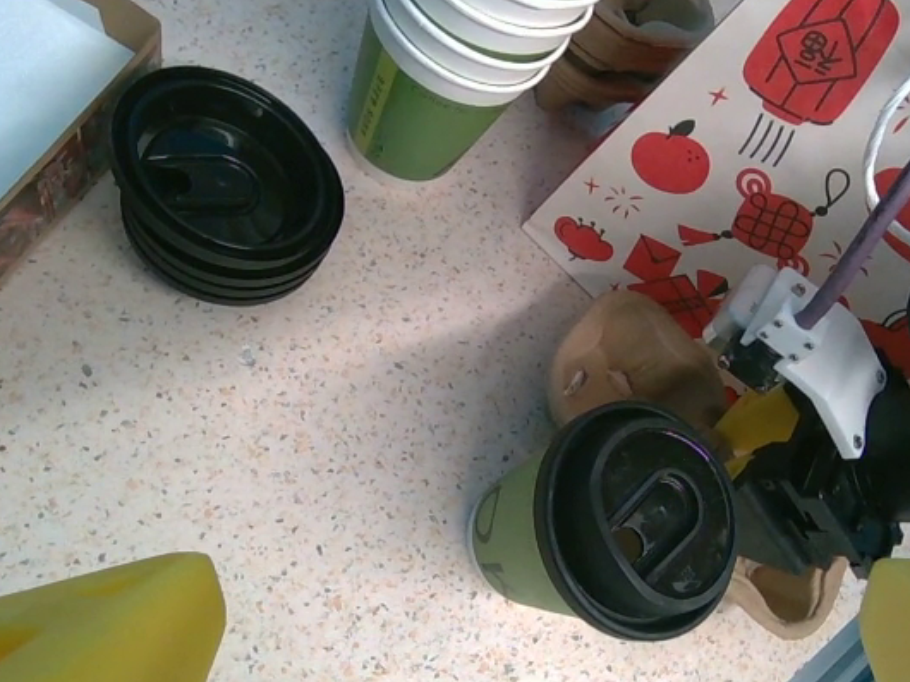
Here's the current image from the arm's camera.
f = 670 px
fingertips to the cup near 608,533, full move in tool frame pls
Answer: right by 2.3cm, down by 8.6cm, forward by 10.5cm
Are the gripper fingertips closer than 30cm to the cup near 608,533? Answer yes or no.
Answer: yes
